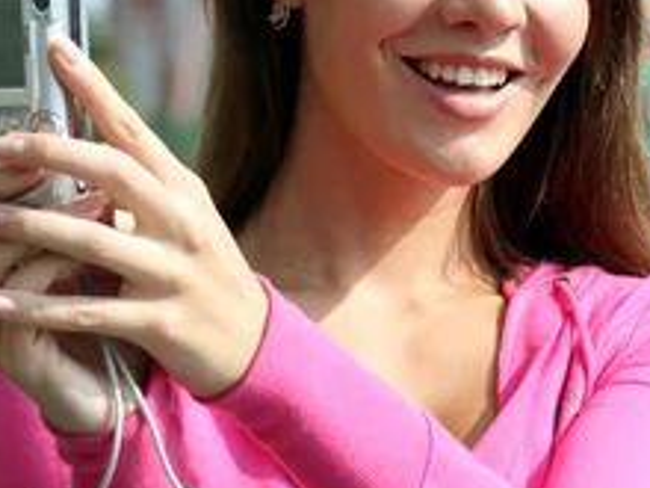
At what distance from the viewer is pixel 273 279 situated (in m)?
3.73

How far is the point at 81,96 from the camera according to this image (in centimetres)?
325

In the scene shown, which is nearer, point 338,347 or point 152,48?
point 338,347

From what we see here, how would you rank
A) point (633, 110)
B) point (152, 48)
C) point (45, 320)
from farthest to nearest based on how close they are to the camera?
1. point (152, 48)
2. point (633, 110)
3. point (45, 320)

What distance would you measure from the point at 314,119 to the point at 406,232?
0.10 meters

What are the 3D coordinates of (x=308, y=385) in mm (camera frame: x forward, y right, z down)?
(3296, -9, 82)

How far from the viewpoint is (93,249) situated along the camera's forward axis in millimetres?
3203

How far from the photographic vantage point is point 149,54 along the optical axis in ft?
198

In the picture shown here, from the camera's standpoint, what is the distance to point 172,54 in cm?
5998

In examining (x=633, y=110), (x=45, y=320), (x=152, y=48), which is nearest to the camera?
(x=45, y=320)

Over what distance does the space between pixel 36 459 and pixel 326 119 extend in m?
0.33

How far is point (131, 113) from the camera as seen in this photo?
324cm

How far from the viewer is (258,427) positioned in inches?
130

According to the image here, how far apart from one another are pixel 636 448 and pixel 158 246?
41 cm

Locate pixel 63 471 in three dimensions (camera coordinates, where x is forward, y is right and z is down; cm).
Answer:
(354, -16, 14)

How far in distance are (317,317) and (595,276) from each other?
19 cm

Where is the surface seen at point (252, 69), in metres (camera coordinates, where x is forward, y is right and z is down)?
(3.80, -0.05, -0.12)

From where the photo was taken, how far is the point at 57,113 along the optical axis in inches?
128

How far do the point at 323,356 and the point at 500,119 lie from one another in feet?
1.14

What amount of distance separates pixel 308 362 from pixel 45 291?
17cm

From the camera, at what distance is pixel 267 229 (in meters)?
3.77

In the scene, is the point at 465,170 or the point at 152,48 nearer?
the point at 465,170
